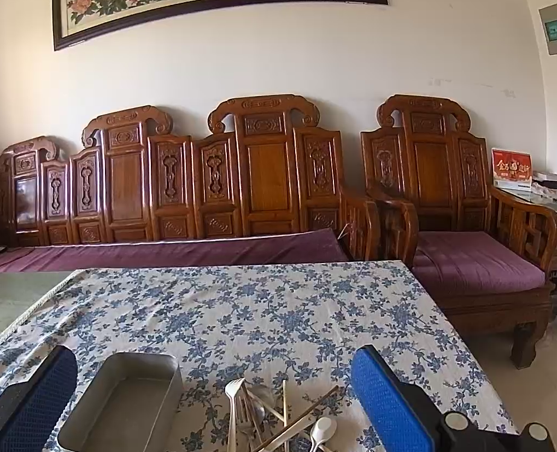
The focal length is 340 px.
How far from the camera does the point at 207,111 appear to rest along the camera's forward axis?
1.545 meters

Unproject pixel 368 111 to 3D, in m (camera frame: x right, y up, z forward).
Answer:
(0.451, 0.552, 1.532)

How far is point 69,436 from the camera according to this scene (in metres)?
0.297

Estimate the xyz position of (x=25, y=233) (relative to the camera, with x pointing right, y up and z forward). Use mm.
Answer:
(-1471, -13, 1574)

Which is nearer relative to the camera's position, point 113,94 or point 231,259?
point 231,259

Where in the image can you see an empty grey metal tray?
(123,415)

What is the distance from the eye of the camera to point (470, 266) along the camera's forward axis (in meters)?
1.045

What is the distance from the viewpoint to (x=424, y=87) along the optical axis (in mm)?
1486

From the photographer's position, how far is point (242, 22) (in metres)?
1.427

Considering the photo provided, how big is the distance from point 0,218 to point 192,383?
1957mm

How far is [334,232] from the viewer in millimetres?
1511

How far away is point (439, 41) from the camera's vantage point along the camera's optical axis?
141.9cm

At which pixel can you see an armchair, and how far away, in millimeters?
[468, 260], 1104 millimeters

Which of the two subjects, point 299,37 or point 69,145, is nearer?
point 299,37

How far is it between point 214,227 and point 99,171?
2.262ft

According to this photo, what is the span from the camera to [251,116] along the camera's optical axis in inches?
59.49

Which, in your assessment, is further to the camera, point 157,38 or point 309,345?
point 157,38

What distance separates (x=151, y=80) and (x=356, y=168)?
1097 millimetres

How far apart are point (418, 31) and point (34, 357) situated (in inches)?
77.85

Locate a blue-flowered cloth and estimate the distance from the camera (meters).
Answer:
(271, 308), 0.697 meters
